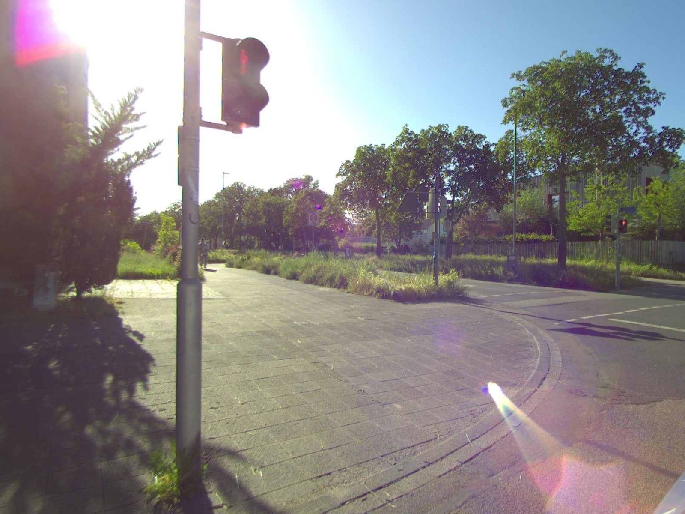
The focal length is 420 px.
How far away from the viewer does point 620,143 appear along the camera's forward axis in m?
18.3

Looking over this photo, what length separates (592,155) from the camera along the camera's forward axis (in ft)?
65.7

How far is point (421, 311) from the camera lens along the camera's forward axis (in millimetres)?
9387

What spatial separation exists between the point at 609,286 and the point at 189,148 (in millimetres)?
19143

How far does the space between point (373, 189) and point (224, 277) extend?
2006 centimetres

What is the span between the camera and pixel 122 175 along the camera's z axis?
30.8 feet

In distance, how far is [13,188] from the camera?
748 cm

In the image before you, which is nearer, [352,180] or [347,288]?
[347,288]

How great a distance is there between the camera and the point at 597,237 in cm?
3388

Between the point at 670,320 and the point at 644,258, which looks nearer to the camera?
the point at 670,320

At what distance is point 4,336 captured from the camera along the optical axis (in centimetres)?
625

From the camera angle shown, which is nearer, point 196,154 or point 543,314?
point 196,154

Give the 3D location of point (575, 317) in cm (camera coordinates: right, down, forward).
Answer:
(505, 126, 898)

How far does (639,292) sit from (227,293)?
14056mm

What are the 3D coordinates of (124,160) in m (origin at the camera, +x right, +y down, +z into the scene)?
(-4.36, -1.86, 8.73)

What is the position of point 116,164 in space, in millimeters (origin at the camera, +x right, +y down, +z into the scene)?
(-4492, -1773, 8702)

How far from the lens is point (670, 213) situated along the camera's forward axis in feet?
93.2

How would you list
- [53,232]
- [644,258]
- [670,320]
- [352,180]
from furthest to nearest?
[352,180], [644,258], [670,320], [53,232]

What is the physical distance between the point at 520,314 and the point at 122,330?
7940mm

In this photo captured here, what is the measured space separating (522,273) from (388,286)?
34.9 ft

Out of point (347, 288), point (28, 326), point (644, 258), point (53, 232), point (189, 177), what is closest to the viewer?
point (189, 177)

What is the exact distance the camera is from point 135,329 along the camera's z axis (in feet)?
22.5

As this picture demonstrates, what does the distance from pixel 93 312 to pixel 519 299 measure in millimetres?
10545
